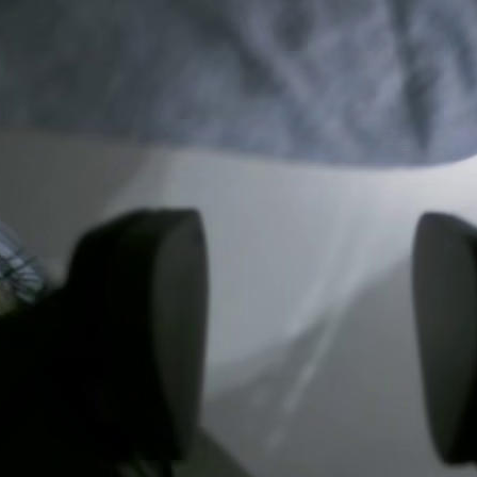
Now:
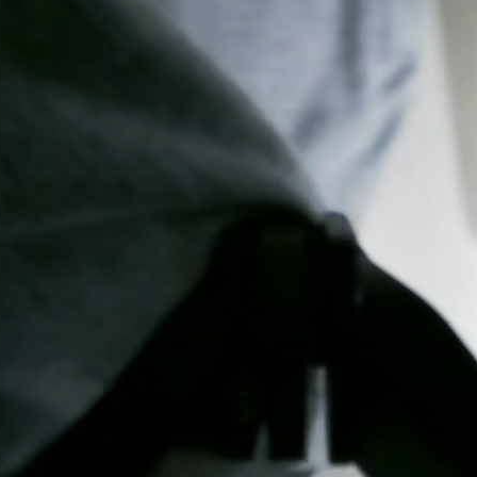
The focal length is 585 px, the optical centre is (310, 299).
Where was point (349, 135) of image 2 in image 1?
out of view
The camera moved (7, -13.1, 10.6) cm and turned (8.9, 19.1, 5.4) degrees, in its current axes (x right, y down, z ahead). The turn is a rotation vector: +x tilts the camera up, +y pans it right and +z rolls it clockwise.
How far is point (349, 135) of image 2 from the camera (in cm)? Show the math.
Match in image 1: out of view, so can't triangulate
Depth by eye ≈ 30.0 cm
